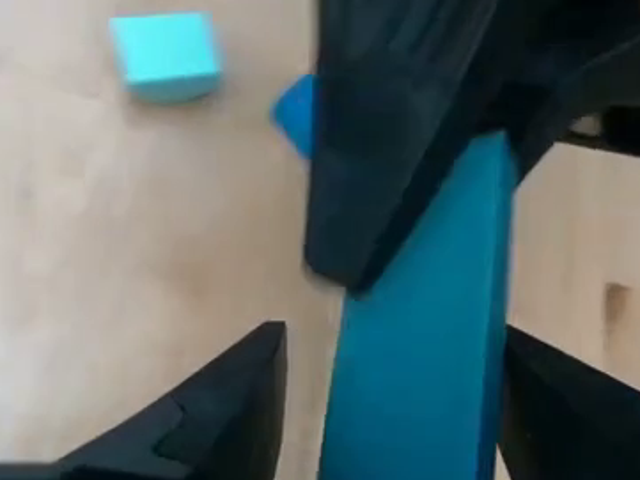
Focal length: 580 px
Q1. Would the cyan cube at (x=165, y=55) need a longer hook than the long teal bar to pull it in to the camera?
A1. Yes.

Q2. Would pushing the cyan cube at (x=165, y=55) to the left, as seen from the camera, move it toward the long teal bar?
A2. No.

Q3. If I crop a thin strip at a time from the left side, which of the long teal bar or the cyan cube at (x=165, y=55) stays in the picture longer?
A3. The long teal bar.

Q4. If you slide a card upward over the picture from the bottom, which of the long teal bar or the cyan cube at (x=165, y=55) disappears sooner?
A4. The long teal bar.

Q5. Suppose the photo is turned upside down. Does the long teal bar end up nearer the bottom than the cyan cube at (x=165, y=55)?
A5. No.

